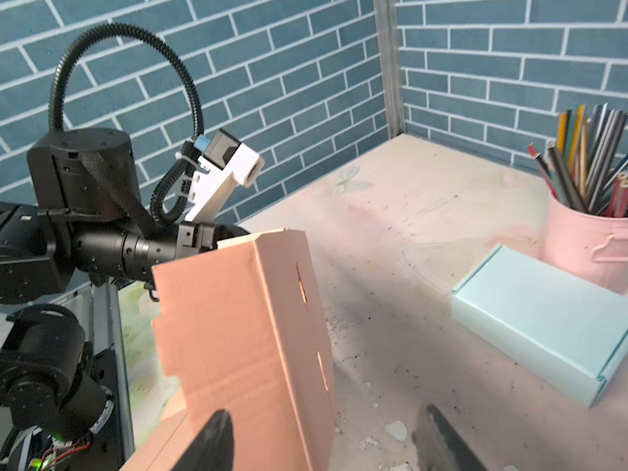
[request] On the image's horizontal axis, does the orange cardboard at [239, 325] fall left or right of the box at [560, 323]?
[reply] left
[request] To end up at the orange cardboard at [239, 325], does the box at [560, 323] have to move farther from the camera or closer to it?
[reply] closer
